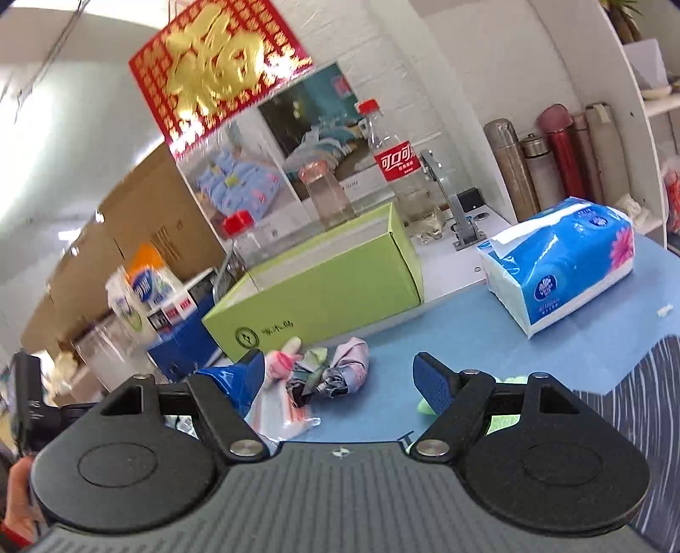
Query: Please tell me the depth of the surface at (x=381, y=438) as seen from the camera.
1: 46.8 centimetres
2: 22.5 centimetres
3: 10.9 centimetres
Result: 2
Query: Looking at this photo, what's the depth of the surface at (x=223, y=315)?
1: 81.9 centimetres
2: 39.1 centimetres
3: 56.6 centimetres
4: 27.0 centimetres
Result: 2
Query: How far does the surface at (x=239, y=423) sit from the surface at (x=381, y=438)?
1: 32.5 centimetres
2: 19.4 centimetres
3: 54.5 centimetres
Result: 2
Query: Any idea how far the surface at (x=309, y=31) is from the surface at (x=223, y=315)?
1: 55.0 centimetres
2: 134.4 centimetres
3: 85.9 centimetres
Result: 1
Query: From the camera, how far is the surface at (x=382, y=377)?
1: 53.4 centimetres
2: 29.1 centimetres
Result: 2
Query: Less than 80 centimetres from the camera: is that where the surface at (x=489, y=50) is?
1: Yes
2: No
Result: 1
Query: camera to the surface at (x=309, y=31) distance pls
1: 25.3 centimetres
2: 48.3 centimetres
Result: 2
